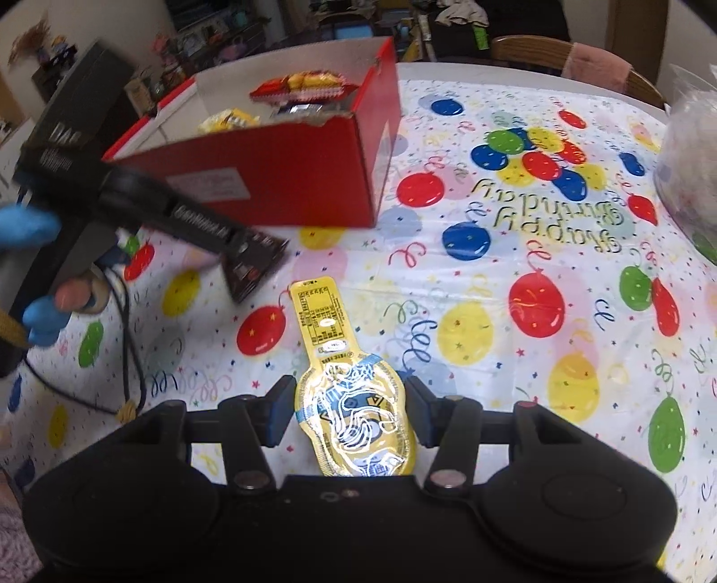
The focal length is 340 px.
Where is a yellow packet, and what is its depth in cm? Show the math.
Pixel: (349, 403)
Opposite edges: (296, 389), (393, 369)
Apparent size = √((393 - 296)² + (389 - 369)²) = 99 px
Physical size ≈ 4.1 cm
Depth = focal length · physical size / apparent size = 340 · 4.1 / 99 = 14.1 cm
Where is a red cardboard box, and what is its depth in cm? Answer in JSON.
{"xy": [317, 171], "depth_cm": 22.2}
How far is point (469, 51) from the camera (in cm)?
133.3
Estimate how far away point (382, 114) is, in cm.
25.9
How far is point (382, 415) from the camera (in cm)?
12.7
